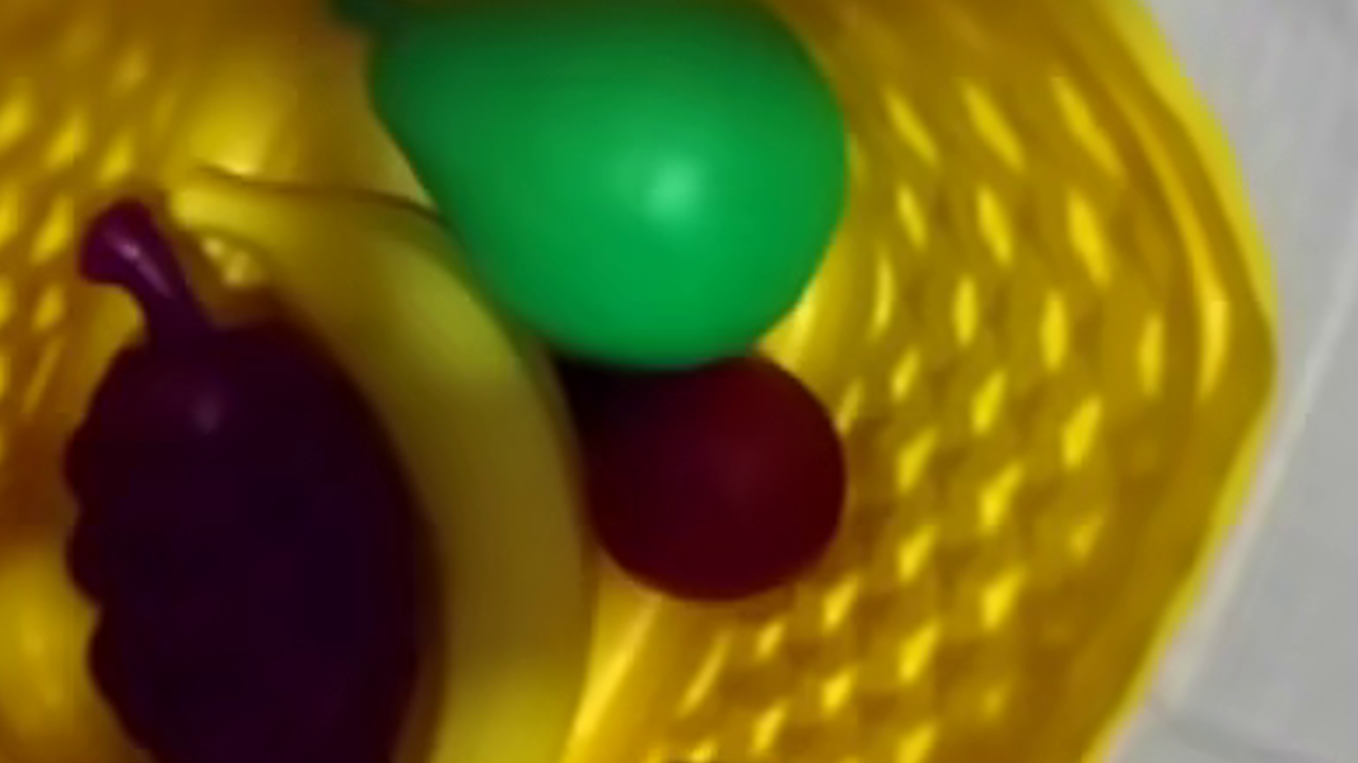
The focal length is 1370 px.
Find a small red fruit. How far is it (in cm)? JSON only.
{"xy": [715, 477], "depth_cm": 22.0}
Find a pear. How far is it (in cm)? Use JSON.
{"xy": [621, 162], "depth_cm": 18.7}
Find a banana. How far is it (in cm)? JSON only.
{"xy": [484, 519], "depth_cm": 22.2}
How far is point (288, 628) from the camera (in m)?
0.203
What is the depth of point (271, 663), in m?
0.203
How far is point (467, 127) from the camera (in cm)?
19.8
